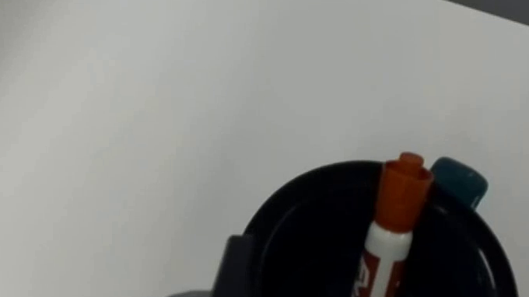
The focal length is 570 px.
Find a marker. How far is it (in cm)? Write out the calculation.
Location: (404, 183)
Endpoints: (360, 258), (401, 270)
Span in pixels = √((401 − 360)² + (270 − 258)²) = 43 px
Actual span ≈ 1.5 cm
Depth = focal length × actual span / span in pixels = 570 × 1.5 / 43 = 19.9 cm
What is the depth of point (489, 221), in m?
0.313
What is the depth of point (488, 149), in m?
0.332
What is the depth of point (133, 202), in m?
0.301
